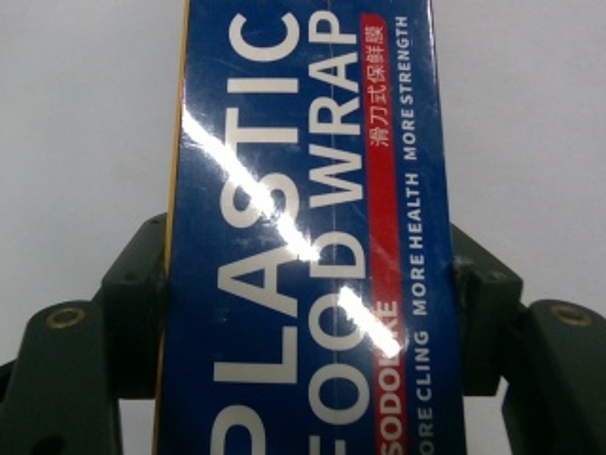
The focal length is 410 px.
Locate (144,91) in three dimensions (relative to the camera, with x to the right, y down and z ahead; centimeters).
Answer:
(-7.1, -6.1, 17.9)

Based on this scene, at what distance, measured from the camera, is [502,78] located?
185mm

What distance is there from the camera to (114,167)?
0.171 meters

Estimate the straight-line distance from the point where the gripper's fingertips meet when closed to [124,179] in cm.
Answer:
9.9

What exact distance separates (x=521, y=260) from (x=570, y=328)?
4.33 inches

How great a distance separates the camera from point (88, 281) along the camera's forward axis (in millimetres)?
159

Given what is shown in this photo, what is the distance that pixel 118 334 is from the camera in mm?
69

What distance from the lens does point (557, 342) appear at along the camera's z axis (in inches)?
2.50

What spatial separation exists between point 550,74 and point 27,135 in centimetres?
23.1

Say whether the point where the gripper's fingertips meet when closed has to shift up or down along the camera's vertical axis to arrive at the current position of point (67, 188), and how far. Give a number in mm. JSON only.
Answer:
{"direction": "up", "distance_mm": 23}

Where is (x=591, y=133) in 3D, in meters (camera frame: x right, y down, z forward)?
(0.120, -0.039, 0.181)

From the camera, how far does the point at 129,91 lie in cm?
17.9

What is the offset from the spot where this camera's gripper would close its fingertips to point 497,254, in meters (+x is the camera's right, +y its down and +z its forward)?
(0.076, 0.004, 0.055)

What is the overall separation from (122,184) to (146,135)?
2.4cm

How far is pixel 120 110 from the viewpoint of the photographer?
177 millimetres

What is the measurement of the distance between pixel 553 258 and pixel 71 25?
23.6 centimetres

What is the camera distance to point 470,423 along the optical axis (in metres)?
0.150

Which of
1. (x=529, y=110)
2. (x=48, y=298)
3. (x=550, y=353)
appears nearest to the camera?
(x=550, y=353)

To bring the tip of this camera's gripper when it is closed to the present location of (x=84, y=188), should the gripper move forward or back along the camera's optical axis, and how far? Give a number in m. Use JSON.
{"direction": "forward", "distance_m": 0.055}

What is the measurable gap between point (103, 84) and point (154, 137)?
0.122 ft

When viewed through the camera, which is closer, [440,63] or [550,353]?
[550,353]

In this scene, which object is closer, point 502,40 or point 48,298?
point 48,298

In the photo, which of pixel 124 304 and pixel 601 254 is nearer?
pixel 124 304

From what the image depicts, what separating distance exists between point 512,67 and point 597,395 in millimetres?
170

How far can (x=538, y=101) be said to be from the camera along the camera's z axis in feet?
0.602

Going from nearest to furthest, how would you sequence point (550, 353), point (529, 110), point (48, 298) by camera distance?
point (550, 353), point (48, 298), point (529, 110)

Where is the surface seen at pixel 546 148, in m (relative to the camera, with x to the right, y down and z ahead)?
(0.101, -0.033, 0.179)
